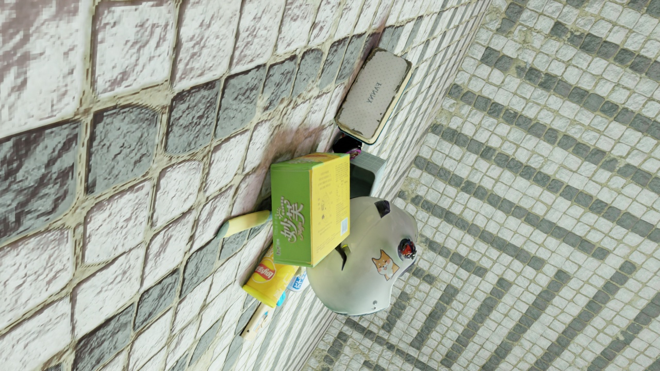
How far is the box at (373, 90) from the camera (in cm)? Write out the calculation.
Endpoints: (396, 54), (352, 136)
Real size ≈ 17.7 cm
Apparent size = √((396 − 352)² + (136 − 54)²) = 93 px
Focal length ≈ 470 px
Depth = focal length × real size / apparent size = 470 × 17.7 / 93 = 89.5 cm
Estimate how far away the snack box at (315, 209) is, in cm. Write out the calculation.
Endpoints: (310, 154), (310, 267)
Real size ≈ 19.0 cm
Apparent size = 267 − 154 = 113 px
Depth = focal length × real size / apparent size = 470 × 19.0 / 113 = 79.0 cm
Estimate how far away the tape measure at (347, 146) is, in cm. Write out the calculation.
Endpoints: (335, 142), (360, 152)
Real size ≈ 5.6 cm
Apparent size = √((360 − 335)² + (152 − 142)²) = 27 px
Depth = focal length × real size / apparent size = 470 × 5.6 / 27 = 97.5 cm
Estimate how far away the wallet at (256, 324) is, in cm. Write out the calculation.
Endpoints: (267, 305), (245, 340)
Real size ≈ 9.6 cm
Apparent size = √((267 − 245)² + (340 − 305)²) = 41 px
Depth = focal length × real size / apparent size = 470 × 9.6 / 41 = 110.0 cm
